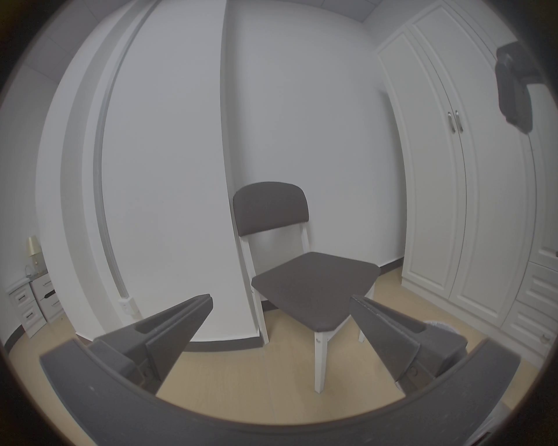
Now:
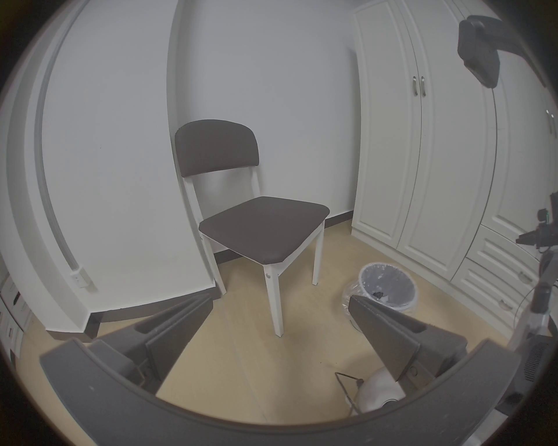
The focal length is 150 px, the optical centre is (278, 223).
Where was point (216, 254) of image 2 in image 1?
[263, 303]
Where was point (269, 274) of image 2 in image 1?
[320, 339]
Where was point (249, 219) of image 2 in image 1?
[300, 280]
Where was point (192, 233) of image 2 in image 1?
[244, 285]
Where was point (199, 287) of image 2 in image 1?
[244, 334]
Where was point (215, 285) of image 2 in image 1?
[259, 334]
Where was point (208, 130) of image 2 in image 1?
[262, 192]
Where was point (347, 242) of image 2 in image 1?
[397, 293]
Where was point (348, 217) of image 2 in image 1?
[398, 266]
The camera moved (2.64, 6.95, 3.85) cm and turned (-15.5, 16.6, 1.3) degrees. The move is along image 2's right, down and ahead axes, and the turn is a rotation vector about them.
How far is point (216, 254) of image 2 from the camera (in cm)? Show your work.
In image 1: (263, 303)
Lens distortion: too large to triangulate
Estimated depth ≈ 91.8 cm
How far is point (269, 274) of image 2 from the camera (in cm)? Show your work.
In image 1: (320, 339)
Lens distortion: too large to triangulate
Estimated depth ≈ 36.2 cm
